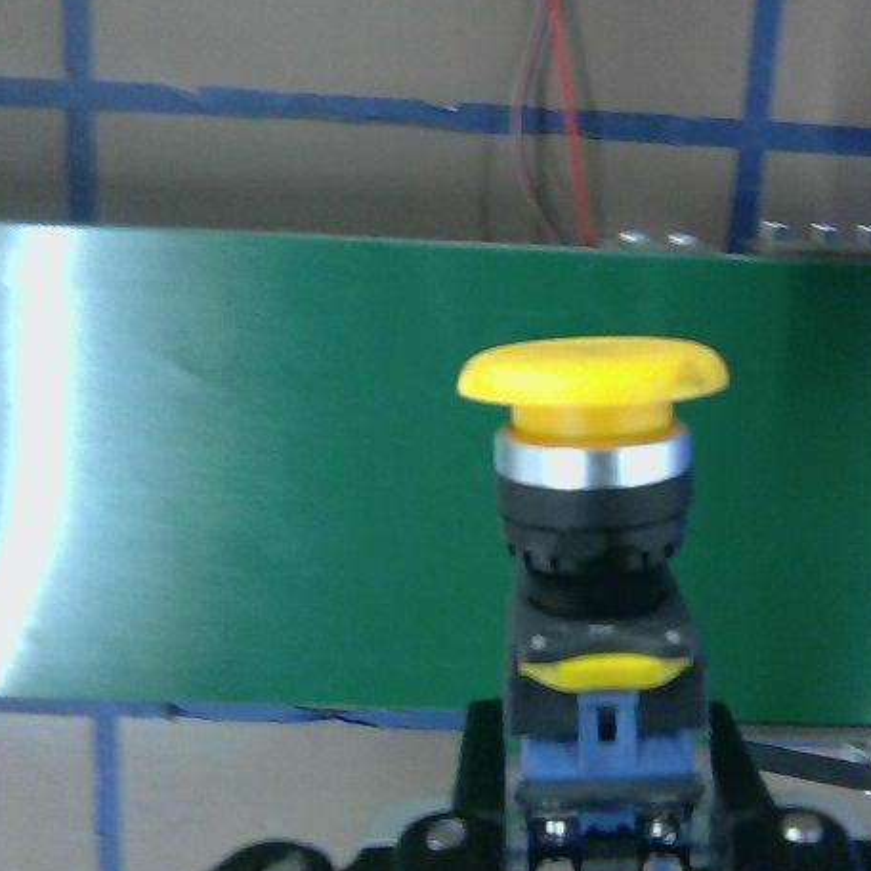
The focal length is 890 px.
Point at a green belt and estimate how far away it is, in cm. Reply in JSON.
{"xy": [205, 476], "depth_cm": 26.8}
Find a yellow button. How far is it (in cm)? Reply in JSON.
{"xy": [591, 375], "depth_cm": 12.4}
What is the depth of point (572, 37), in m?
0.305
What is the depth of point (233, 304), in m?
0.256
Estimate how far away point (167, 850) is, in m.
0.387
